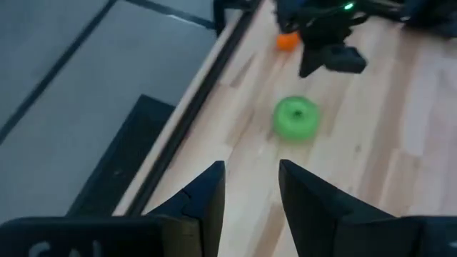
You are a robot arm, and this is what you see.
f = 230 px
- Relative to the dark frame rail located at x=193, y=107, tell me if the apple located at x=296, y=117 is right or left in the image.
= right
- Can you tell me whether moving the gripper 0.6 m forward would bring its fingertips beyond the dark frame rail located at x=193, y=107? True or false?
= true
